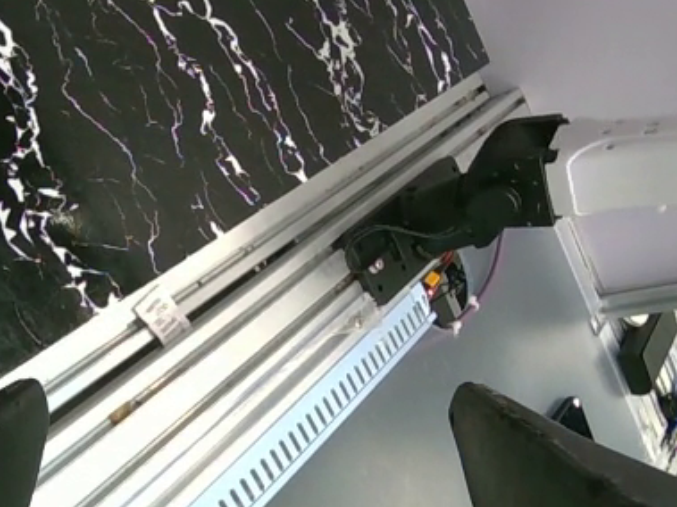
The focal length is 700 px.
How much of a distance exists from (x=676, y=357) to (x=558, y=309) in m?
0.336

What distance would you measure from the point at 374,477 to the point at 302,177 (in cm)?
24.8

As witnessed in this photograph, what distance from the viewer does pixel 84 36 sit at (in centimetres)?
44.8

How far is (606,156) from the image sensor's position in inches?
20.03

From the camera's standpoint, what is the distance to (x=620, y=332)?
946 mm

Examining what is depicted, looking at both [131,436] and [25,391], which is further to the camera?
[131,436]

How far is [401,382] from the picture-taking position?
603mm

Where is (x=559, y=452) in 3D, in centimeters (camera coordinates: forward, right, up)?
(10.2, 3.2, -2.9)

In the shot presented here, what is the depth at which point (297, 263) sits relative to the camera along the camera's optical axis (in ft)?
1.789

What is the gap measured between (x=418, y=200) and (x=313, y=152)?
0.104m

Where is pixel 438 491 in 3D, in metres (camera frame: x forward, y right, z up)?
(0.608, 0.087, -0.209)

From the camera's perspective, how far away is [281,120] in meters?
0.567

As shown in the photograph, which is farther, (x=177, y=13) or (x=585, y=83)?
(x=585, y=83)

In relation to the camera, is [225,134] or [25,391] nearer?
[25,391]

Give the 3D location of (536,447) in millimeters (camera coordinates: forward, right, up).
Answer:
(108, 30, -30)

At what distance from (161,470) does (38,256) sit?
151 mm

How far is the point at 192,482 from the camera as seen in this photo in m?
0.430

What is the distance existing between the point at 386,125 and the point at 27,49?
345mm

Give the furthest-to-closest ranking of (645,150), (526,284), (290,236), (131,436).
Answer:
(526,284)
(290,236)
(645,150)
(131,436)

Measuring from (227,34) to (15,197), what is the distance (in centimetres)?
23.0

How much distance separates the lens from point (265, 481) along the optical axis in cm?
47.3

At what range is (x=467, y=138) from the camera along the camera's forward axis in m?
0.774

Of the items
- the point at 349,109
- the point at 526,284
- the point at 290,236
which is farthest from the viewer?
the point at 526,284
